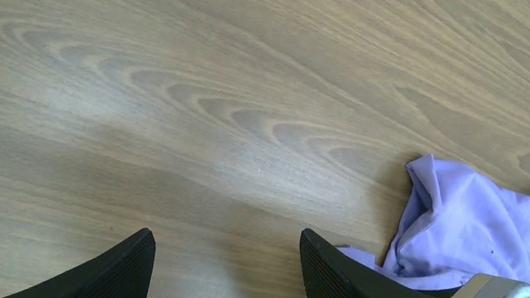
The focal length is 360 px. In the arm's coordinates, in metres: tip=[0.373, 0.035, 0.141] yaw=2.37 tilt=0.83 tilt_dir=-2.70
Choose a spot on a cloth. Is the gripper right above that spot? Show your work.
Cloth: pixel (463, 227)
Spot straight below the gripper: (171, 199)
Offset right in the image: about 0.280 m
Offset up in the image: about -0.038 m
Image right, in the arm's axes = (cos(yaw), sin(yaw)) = (cos(2.37), sin(2.37)) = (-0.717, 0.697)
Image up, in the arm's axes = (-sin(yaw), cos(yaw)) = (-0.697, -0.717)
Move = offset right * image right + offset up * image up = 0.280 * (-0.717, 0.697) + (-0.038) * (-0.697, -0.717) = (-0.174, 0.222) m
Goal = tip + move = (0.373, 0.035) + (-0.174, 0.222) = (0.199, 0.257) m
Distance to move = sqrt((-0.174)^2 + 0.222^2) = 0.282 m
Lined up (within 0.02 m)? 0.282 >= 0.02, so no
